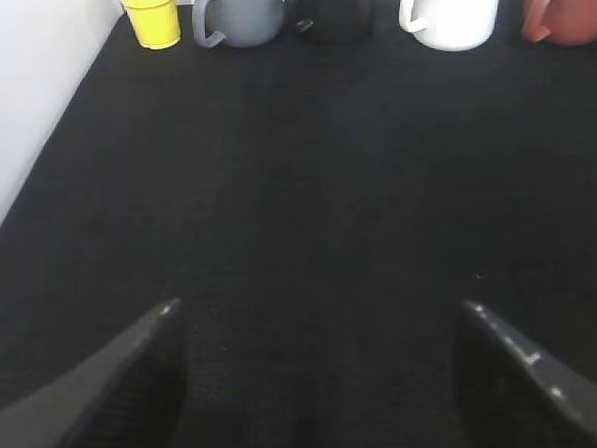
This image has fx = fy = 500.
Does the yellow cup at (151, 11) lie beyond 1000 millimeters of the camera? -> No.
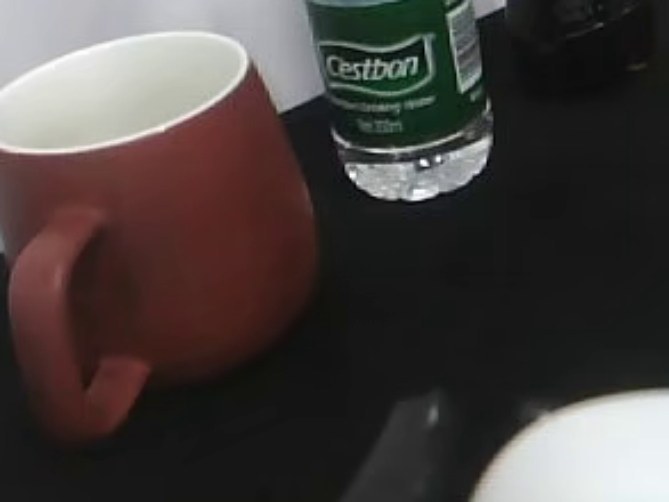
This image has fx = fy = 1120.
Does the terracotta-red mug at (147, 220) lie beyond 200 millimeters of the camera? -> Yes.
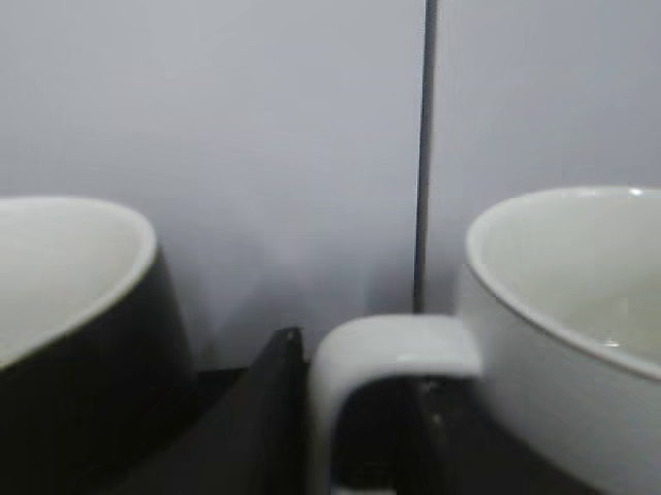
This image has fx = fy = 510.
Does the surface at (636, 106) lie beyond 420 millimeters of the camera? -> No.
